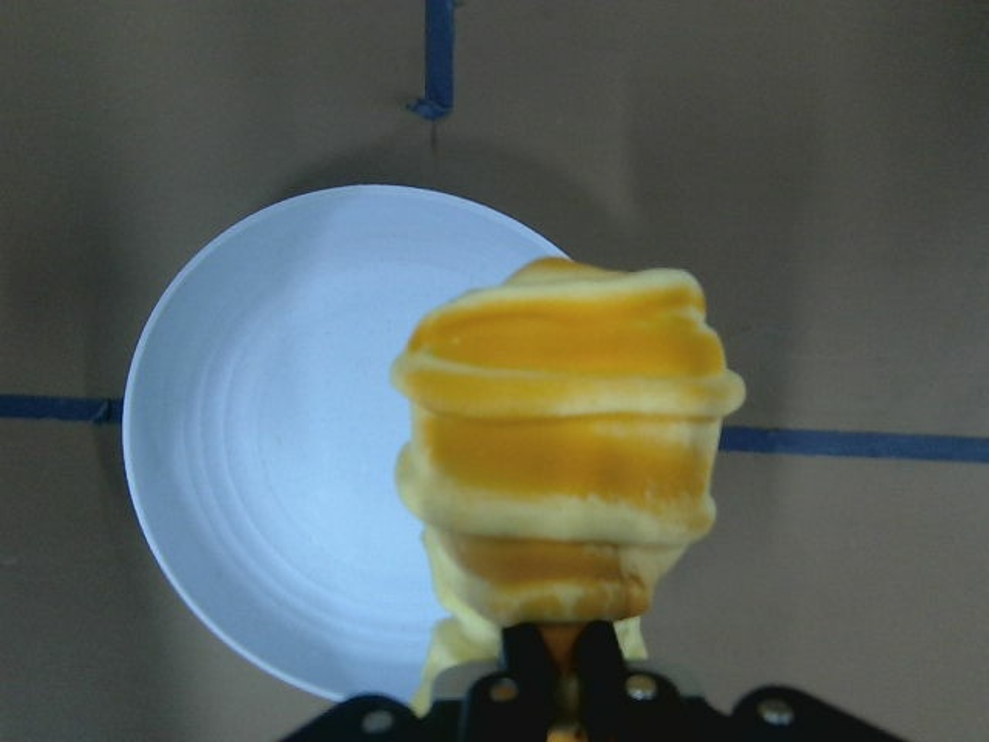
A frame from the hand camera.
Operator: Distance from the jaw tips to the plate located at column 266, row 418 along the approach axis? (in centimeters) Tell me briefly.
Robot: Roughly 12.8 cm.
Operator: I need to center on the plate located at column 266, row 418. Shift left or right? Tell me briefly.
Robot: Should be left.
